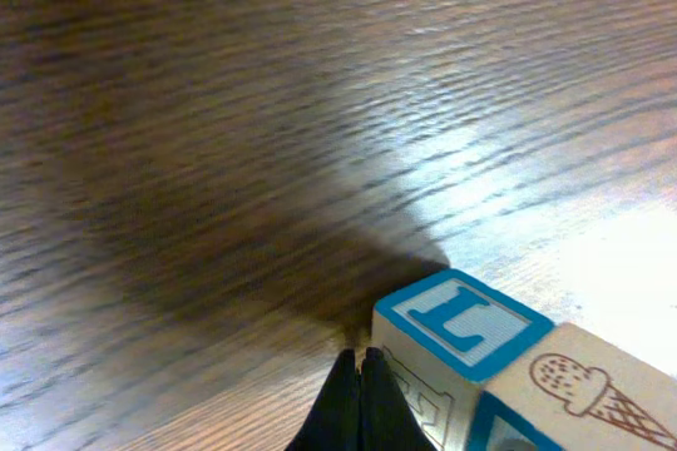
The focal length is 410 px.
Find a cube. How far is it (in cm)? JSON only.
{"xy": [454, 330], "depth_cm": 8.9}
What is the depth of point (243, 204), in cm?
7.4
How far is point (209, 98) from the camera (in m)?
0.064
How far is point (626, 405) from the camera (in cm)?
7.4
